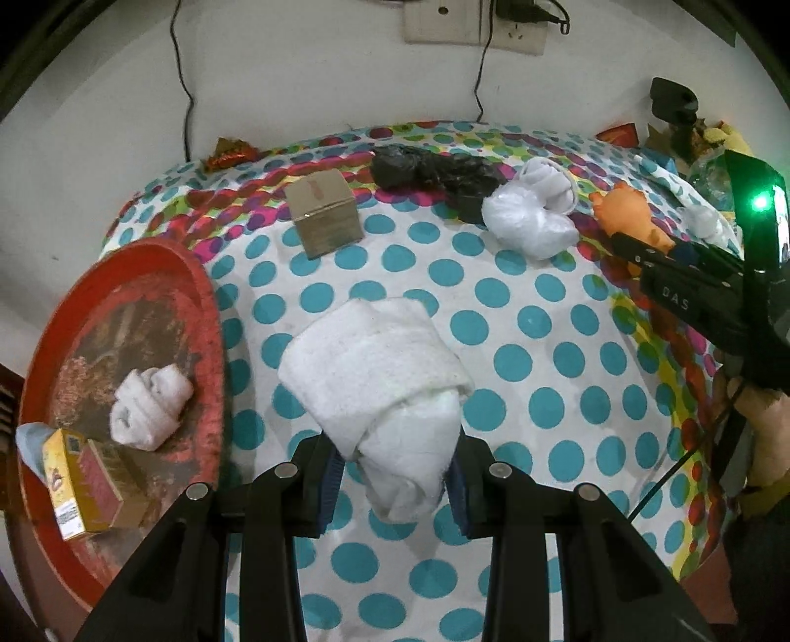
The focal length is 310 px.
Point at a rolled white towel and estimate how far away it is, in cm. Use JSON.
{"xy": [380, 390], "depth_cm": 8.8}
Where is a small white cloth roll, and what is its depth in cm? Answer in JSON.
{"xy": [148, 413], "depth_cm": 13.4}
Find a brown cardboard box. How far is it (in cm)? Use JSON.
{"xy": [324, 213], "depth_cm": 18.4}
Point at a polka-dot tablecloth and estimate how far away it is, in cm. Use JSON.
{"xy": [533, 316], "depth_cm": 18.6}
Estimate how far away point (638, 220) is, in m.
0.170
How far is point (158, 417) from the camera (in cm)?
13.7
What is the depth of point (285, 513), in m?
0.063
